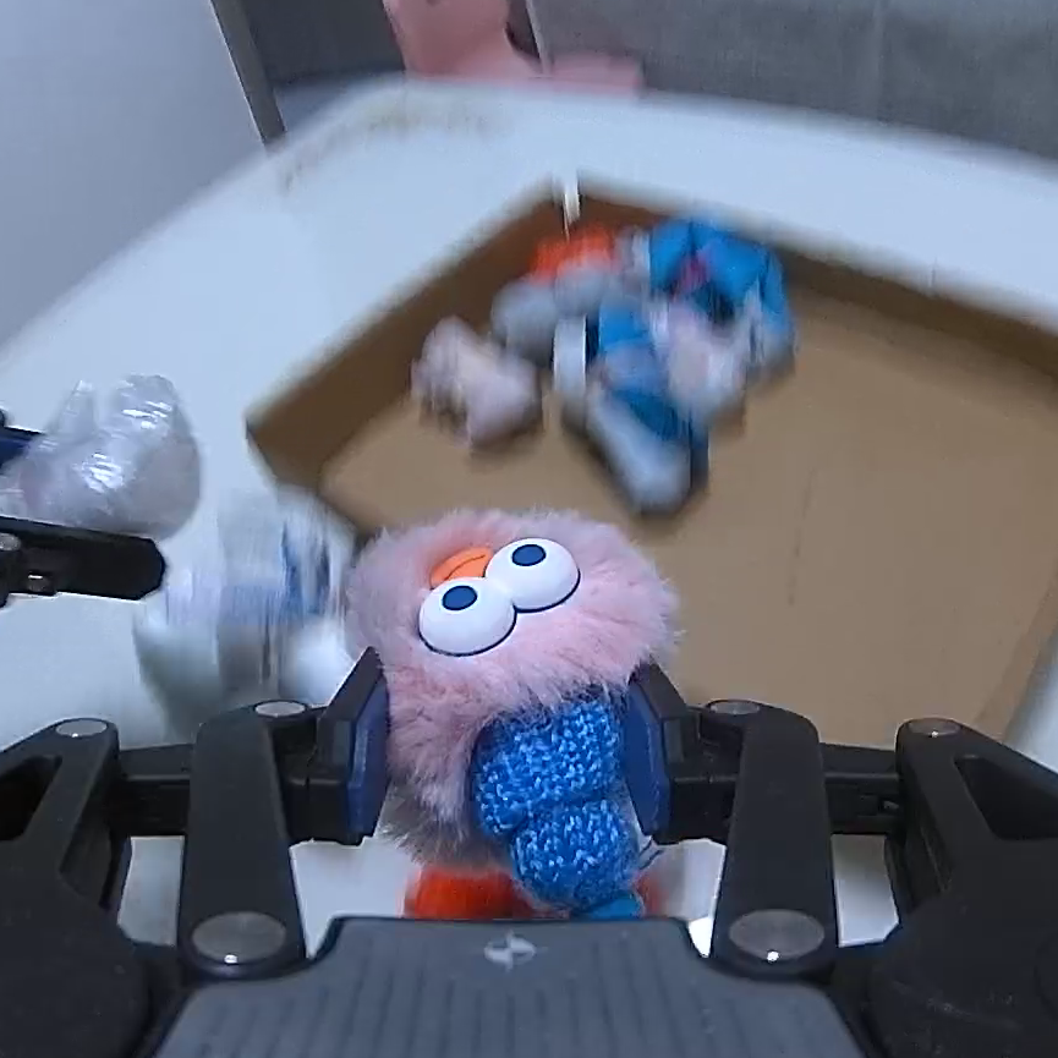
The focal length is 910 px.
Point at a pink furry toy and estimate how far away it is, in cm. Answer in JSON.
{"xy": [509, 634], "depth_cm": 12.8}
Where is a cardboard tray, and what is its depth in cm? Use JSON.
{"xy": [889, 535], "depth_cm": 32.3}
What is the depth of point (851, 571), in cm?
31.7
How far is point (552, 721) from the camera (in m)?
0.125
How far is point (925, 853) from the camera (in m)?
0.072
